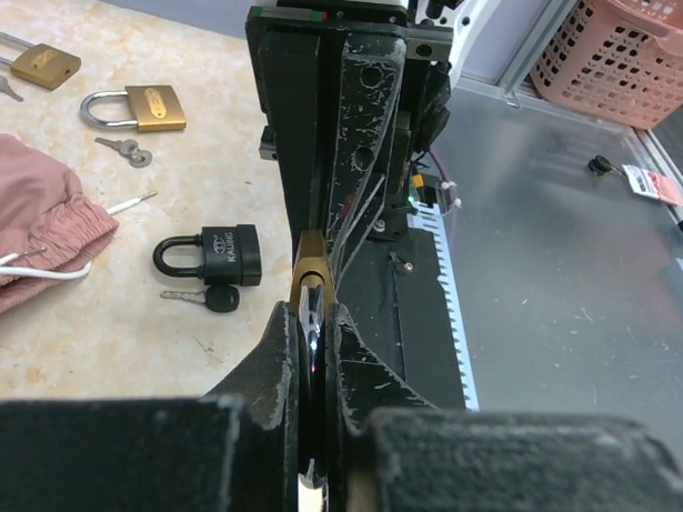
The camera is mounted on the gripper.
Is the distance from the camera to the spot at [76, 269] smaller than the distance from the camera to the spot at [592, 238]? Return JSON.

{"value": true}

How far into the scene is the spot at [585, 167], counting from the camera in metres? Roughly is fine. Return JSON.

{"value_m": 0.72}

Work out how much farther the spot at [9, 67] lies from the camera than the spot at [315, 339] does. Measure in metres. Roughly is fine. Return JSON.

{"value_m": 0.37}

